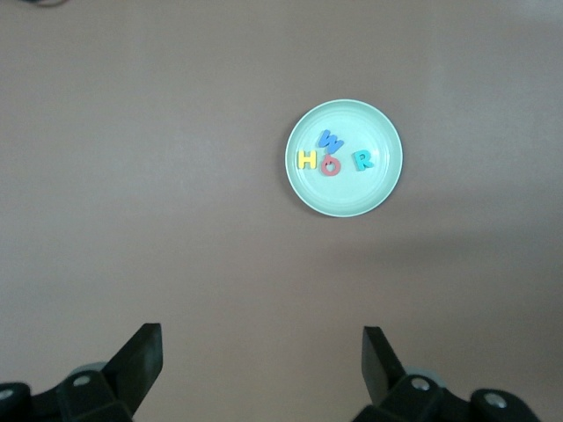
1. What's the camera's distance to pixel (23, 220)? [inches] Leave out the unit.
25.1
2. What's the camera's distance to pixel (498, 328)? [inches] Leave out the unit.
24.9
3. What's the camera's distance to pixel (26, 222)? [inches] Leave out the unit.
25.2
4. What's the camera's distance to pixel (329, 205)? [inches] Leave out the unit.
23.9
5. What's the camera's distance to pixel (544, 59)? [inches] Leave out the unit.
23.0
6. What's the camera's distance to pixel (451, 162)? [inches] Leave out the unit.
23.8
